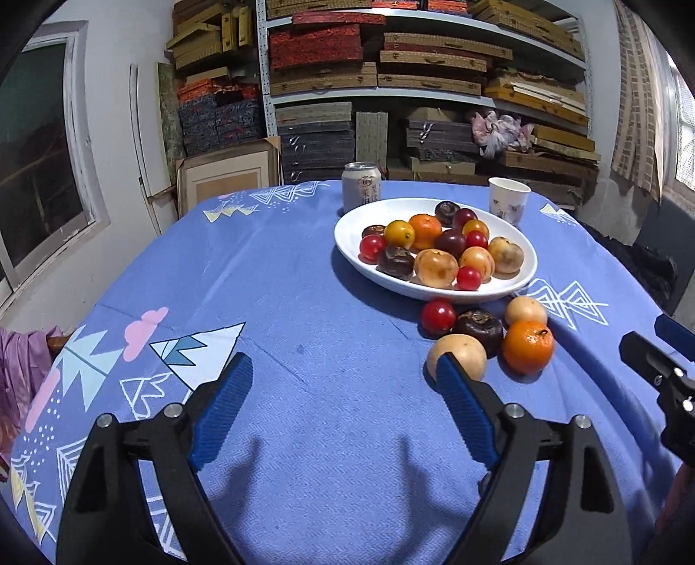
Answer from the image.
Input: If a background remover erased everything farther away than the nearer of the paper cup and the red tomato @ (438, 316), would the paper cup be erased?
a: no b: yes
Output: b
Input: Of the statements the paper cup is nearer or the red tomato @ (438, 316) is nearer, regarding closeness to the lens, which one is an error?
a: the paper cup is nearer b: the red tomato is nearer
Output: a
